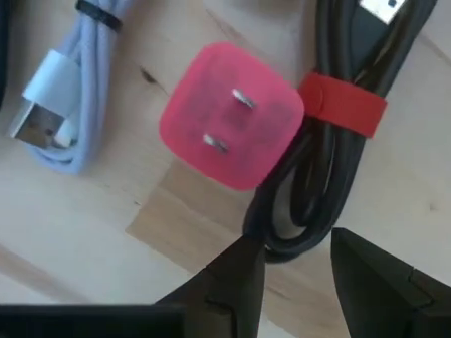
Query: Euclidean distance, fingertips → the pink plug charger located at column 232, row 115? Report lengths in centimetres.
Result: Approximately 4.6cm.
